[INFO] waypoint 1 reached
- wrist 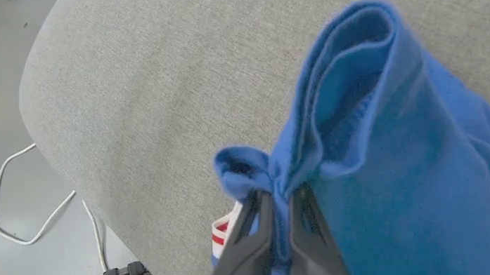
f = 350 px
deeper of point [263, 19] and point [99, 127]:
Point [99, 127]
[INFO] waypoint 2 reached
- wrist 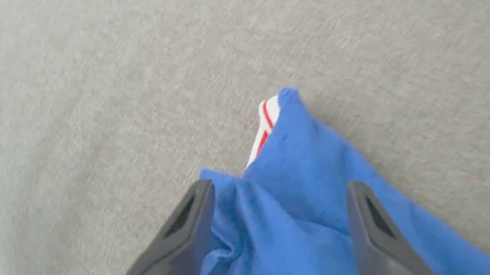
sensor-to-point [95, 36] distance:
12 inches
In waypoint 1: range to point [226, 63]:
10 inches
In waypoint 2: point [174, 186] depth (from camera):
9 inches
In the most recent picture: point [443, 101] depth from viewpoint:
7 inches
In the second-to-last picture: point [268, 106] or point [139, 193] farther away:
Point [139, 193]
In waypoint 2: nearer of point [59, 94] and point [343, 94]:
Point [343, 94]
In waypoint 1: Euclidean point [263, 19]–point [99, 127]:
7 inches
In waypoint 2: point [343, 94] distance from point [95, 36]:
8 inches
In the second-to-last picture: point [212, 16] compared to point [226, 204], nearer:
Point [226, 204]
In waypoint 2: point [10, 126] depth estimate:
12 inches
